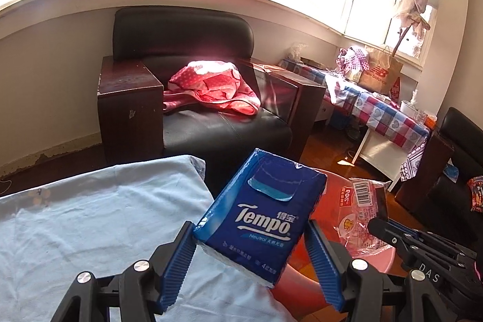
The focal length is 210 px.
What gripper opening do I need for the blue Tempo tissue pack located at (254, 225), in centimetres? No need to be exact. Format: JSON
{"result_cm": 5}

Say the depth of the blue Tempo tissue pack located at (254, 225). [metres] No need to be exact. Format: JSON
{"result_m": 0.11}

